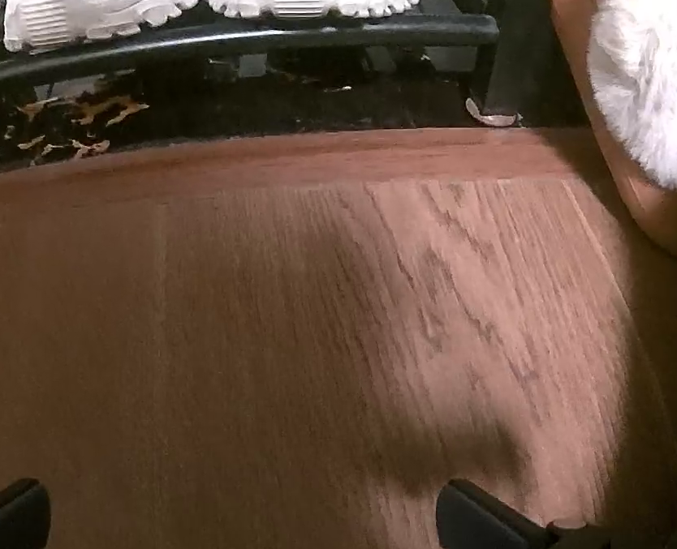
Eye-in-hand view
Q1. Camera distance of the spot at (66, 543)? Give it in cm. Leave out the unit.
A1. 16.7

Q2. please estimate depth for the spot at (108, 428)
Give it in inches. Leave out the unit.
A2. 7.6

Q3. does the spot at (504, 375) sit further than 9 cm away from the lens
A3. Yes.

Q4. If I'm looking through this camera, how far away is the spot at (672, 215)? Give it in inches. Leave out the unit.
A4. 9.8

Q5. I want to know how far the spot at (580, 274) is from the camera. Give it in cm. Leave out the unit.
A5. 24.9

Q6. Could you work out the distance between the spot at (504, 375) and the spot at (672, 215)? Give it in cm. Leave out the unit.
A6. 11.8

